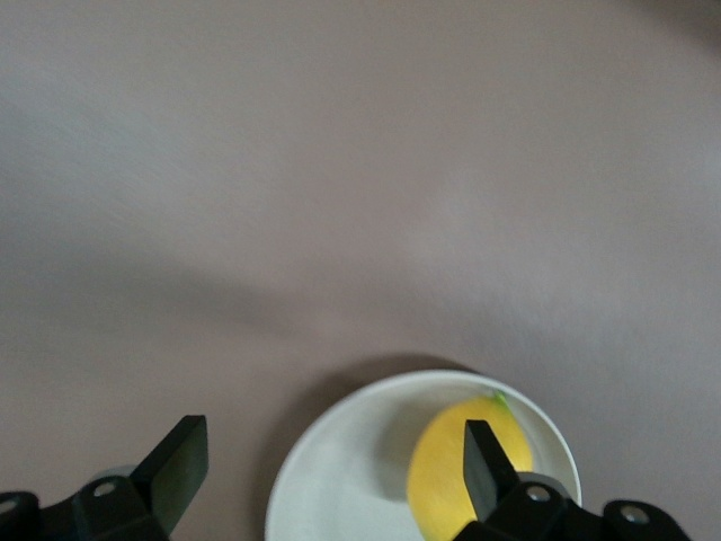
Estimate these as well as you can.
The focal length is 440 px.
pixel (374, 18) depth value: 254 millimetres
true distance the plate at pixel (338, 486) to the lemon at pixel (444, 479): 75 millimetres
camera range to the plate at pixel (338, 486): 272 millimetres
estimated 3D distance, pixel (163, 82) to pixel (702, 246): 359 millimetres
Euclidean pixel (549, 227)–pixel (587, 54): 111 millimetres
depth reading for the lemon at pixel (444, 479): 231 millimetres
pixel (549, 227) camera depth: 281 millimetres
